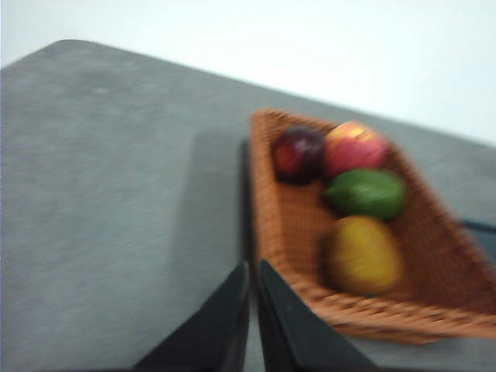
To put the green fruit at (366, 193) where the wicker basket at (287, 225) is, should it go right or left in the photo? left
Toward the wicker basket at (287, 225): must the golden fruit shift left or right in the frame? left
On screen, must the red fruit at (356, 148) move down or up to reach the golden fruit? down
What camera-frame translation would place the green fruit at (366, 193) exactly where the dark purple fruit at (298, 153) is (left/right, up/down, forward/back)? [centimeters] 6.4 left / 4.2 up / 2.8 forward
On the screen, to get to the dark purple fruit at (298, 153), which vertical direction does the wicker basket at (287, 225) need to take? up
